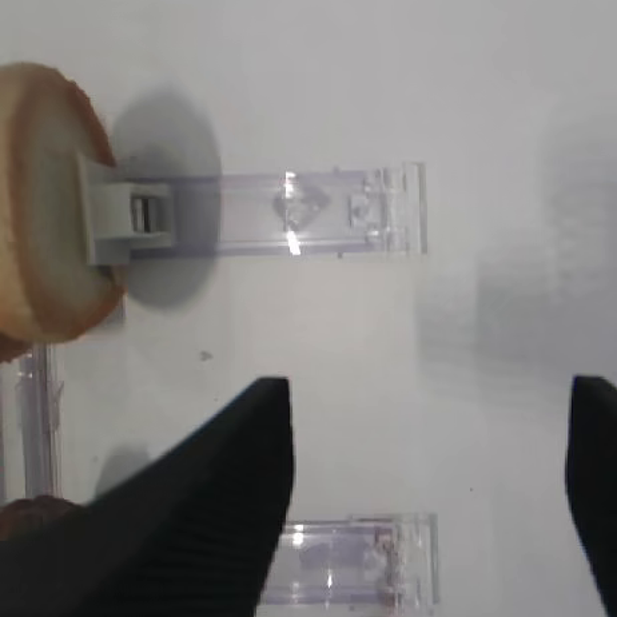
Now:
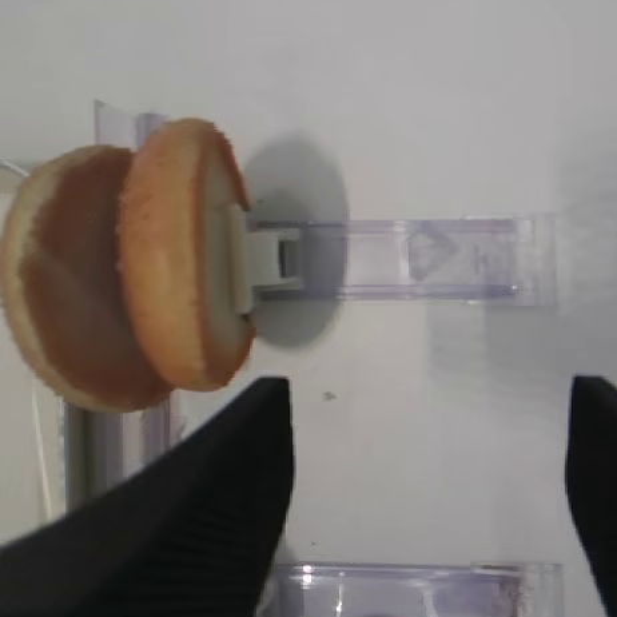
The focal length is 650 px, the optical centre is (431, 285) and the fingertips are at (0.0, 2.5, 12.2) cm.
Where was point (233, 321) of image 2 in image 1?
[86, 275]
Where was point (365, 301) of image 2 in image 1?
[240, 257]
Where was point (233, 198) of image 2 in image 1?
[87, 149]
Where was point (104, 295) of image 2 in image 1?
out of view
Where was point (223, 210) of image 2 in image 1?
[70, 159]
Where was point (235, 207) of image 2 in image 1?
[79, 155]
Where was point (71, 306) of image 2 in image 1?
out of view
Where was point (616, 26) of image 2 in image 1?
out of view
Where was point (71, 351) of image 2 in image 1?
out of view
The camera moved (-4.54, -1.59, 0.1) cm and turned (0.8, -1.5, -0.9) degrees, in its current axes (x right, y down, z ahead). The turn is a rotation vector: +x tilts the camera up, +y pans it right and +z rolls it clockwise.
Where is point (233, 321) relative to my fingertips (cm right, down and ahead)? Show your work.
Match in image 1: (86, 275)
Lens distortion: small
Without the rotation = (86, 275) rotated by (-0.8, 1.5, 0.9) degrees = (108, 279)
Disparity in x = 108 - 233 = -125 px
Pixels from centre = 108 - 431 = -323 px
Depth = (focal length · move right - pixels from centre · move ahead) / disparity = (650 · (-4.54) - (-323) · 0.1) / (-125) = (-2951 - (-32.3)) / (-125) = -2918.7 / (-125) = 23.3 cm
Right of the camera = (x - centre x) · depth / focal length = (233 - 431) · 23.3 / 650 = -7.1 cm
Down from the camera = (y - centre y) · depth / focal length = (321 - 285) · 23.3 / 650 = 1.3 cm
From the fingertips = (right, down, depth) - fingertips = (-7.1, 1.3, 23.3) - (0.0, 2.5, 12.2) = (-7.1, -1.2, 11.1) cm
Is that point where the fingertips would close? no
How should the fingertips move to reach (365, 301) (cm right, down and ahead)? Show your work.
Match in image 1: (240, 257)
Lens distortion: small
Without the rotation = (240, 257) rotated by (-0.8, 1.5, 0.9) degrees = (259, 263)
Disparity in x = 259 - 365 = -106 px
Pixels from centre = 259 - 431 = -172 px
Depth = (focal length · move right - pixels from centre · move ahead) / disparity = (650 · (-4.54) - (-172) · 0.1) / (-106) = (-2951 - (-17.2)) / (-106) = -2933.8 / (-106) = 27.7 cm
Right of the camera = (x - centre x) · depth / focal length = (365 - 431) · 27.7 / 650 = -2.8 cm
Down from the camera = (y - centre y) · depth / focal length = (301 - 285) · 27.7 / 650 = 0.7 cm
From the fingertips = (right, down, depth) - fingertips = (-2.8, 0.7, 27.7) - (0.0, 2.5, 12.2) = (-2.8, -1.8, 15.5) cm
Is that point where the fingertips would close? no
